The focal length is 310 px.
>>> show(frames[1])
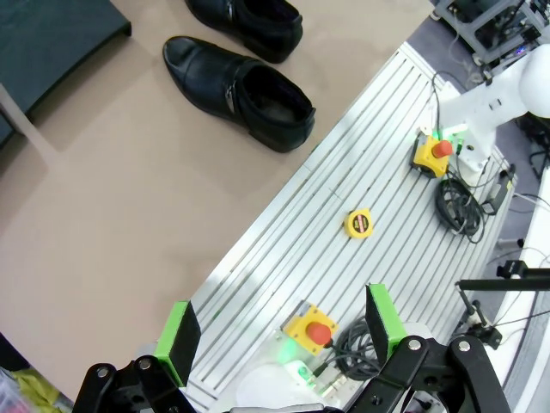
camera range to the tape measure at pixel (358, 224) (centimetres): 64
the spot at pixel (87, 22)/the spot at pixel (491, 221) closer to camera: spot at pixel (87, 22)
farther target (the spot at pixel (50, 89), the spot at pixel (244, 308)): spot at pixel (244, 308)
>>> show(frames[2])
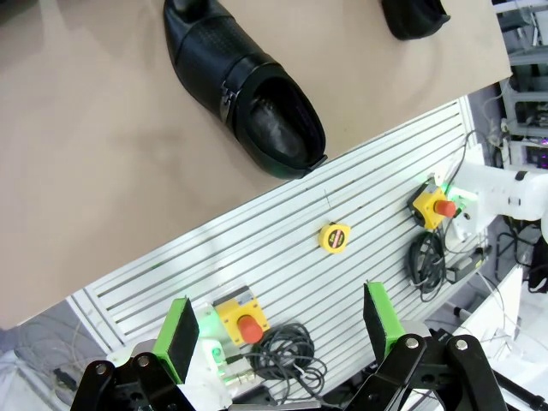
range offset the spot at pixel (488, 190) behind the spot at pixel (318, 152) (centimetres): 30
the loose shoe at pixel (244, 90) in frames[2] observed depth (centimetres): 28
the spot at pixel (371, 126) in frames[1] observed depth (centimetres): 70
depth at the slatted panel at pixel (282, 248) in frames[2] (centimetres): 59
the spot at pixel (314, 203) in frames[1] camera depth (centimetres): 64
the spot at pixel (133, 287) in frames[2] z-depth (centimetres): 50
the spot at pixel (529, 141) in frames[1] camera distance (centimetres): 206
